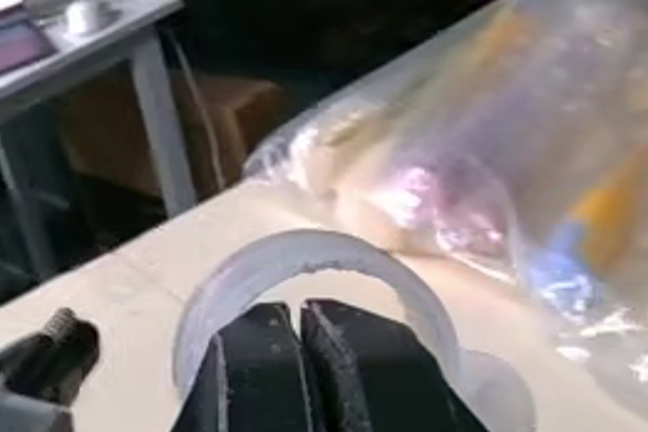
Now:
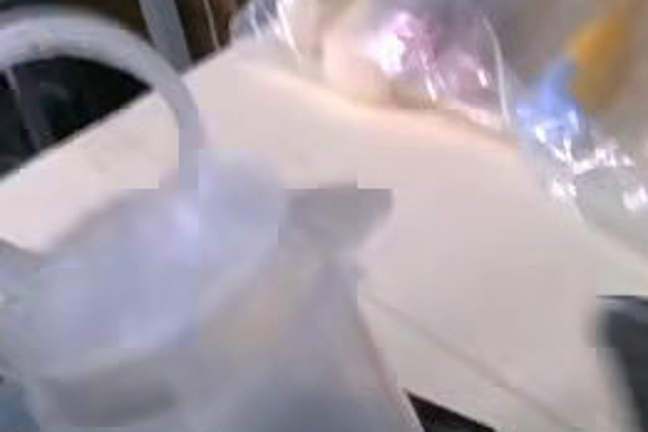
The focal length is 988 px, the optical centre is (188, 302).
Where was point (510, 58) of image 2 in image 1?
[522, 219]
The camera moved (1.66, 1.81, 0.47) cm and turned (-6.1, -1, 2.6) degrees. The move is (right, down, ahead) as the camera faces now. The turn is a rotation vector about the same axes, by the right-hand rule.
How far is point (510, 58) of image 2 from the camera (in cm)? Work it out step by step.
Match in image 1: (522, 219)
Lens distortion: small
Without the rotation = (522, 219) rotated by (6.1, 1, -2.6) degrees = (540, 95)
Parallax in y = 95 - 58 = 37 px
Pixels from centre = 95 - 302 = -207 px
Depth = (focal length * move down - pixels from centre * move ahead) / parallax = (988 * 1.81 - (-207) * 0.47) / 37 = (1788.28 - (-97.29)) / 37 = 1885.57 / 37 = 51.0 cm
